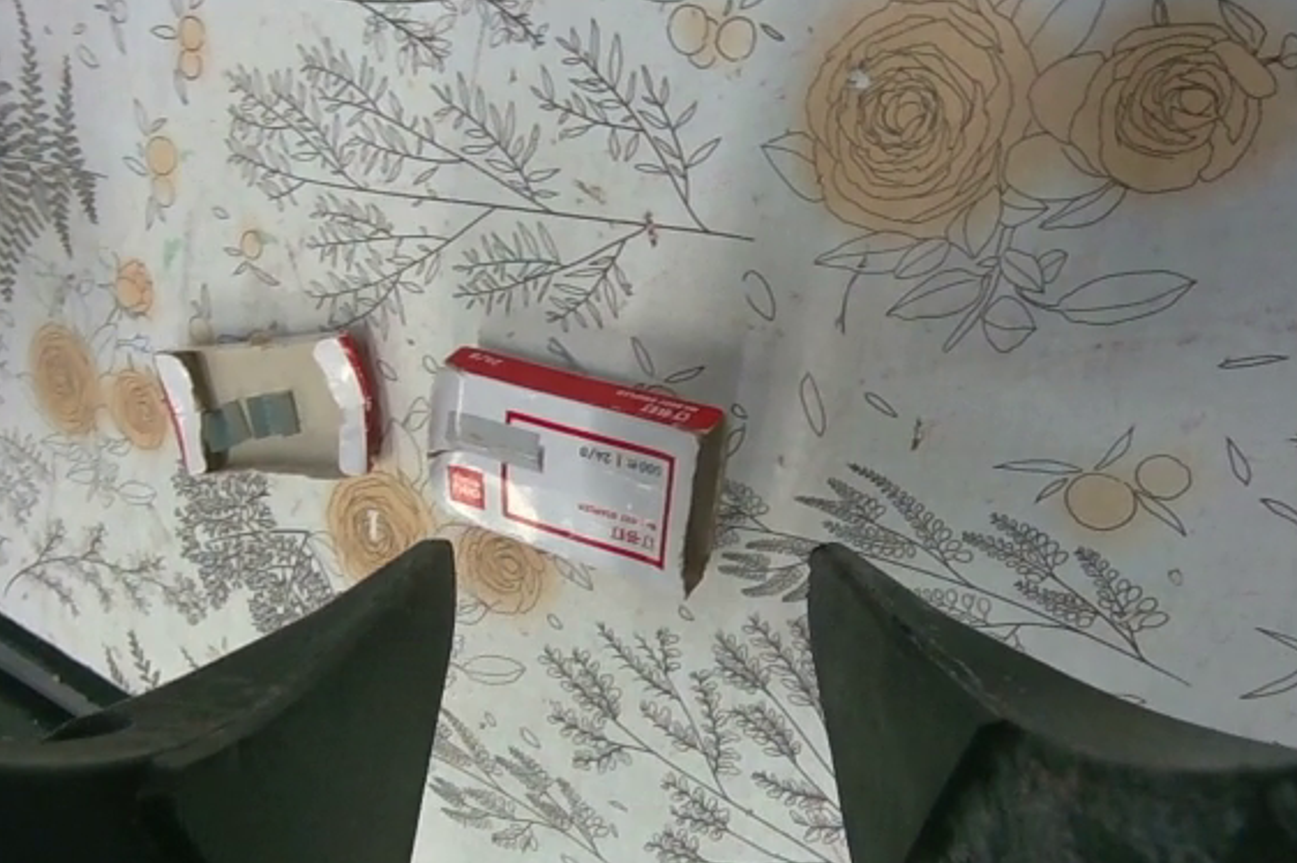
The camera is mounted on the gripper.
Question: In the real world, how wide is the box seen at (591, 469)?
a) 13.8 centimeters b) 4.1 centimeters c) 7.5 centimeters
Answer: b

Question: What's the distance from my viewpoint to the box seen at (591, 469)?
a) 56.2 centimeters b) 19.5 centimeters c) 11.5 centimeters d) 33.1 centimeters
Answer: b

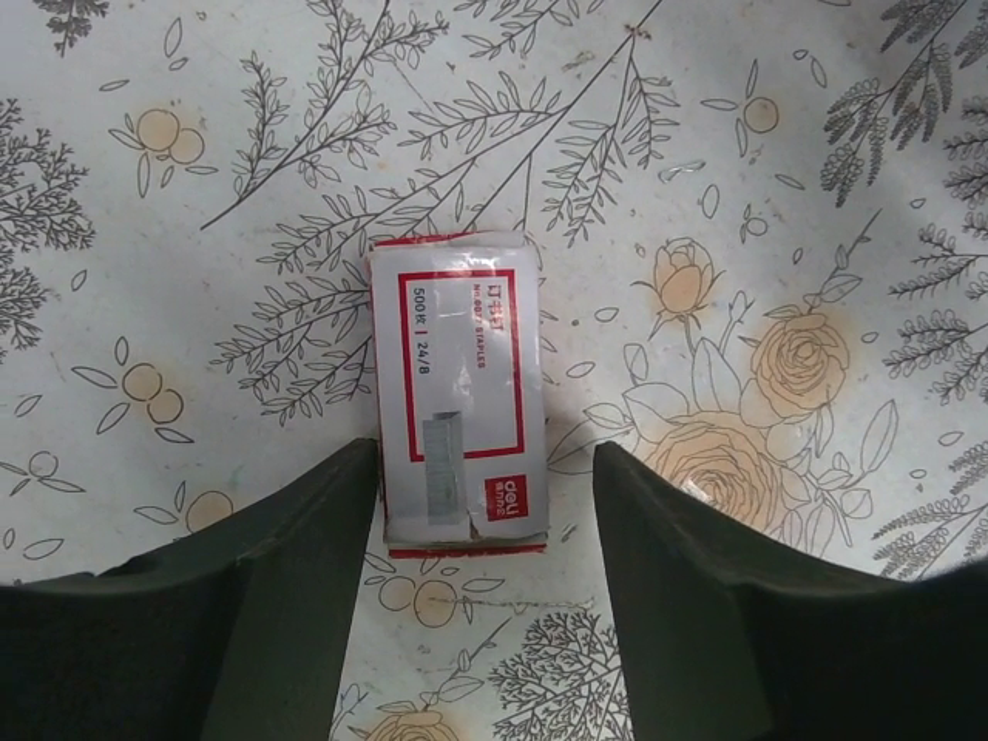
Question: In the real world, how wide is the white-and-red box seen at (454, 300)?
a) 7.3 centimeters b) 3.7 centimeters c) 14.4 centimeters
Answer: b

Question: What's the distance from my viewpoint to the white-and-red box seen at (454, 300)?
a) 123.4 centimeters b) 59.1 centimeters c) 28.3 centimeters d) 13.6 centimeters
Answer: d

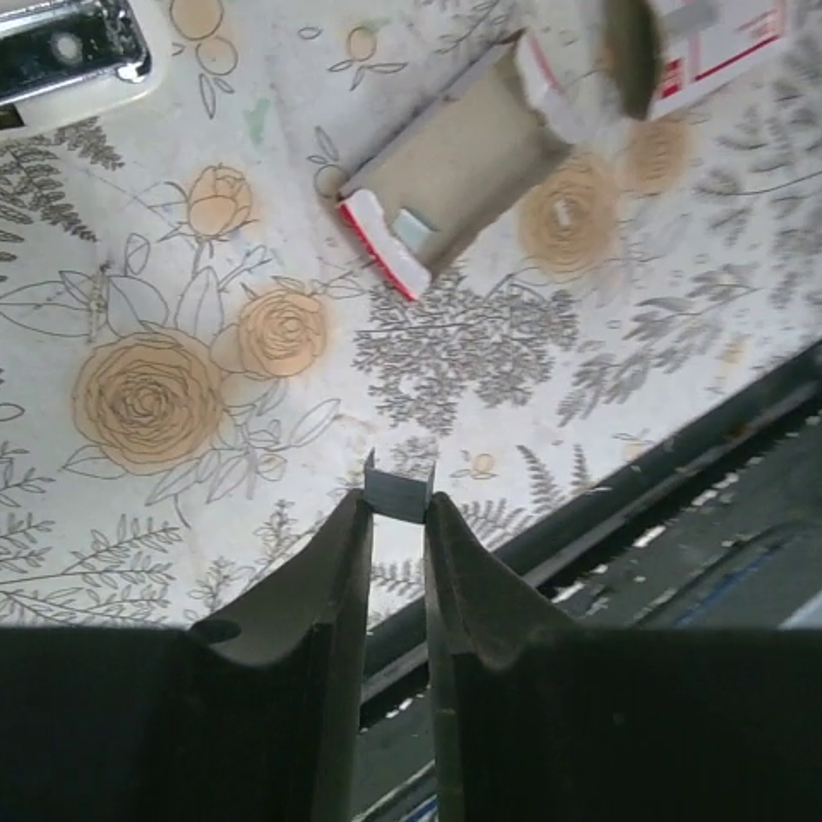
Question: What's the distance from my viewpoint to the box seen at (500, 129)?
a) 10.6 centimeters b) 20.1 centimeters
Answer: b

